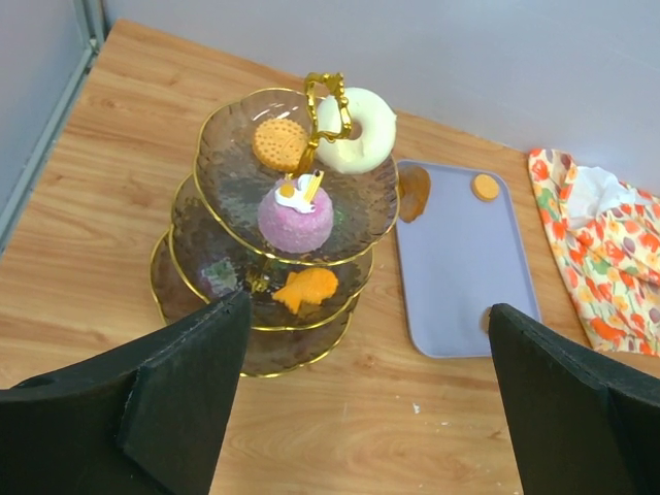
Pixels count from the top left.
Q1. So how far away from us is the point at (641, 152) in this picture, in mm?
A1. 754mm.

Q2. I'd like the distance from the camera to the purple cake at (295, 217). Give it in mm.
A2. 314mm.

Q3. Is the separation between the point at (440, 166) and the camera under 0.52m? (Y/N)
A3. N.

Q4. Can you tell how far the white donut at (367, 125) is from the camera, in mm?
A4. 349mm.

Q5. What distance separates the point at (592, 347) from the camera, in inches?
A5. 25.7in.

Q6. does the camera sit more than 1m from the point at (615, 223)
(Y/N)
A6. N.

